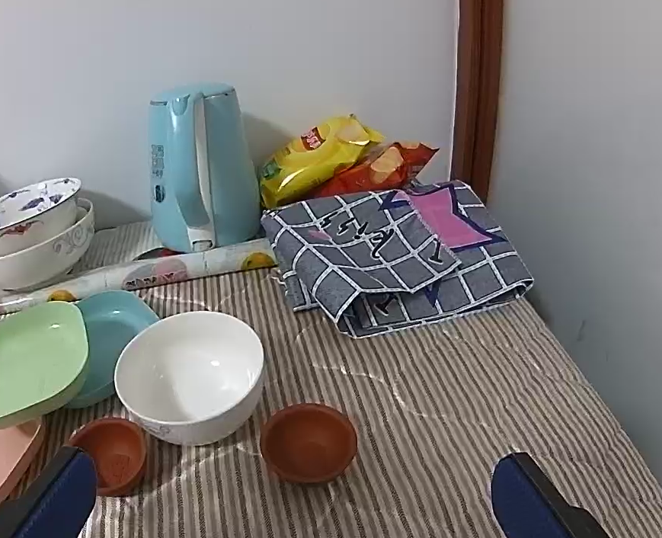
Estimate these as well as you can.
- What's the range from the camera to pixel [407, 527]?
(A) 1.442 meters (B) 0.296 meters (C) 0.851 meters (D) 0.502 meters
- B
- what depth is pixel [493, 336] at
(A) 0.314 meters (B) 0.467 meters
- B
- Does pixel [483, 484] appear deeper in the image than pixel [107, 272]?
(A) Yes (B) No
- B
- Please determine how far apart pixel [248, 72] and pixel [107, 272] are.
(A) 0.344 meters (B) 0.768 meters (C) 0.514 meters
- A
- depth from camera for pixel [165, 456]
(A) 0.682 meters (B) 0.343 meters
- B
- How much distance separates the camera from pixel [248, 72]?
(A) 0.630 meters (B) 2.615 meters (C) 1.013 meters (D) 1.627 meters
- A
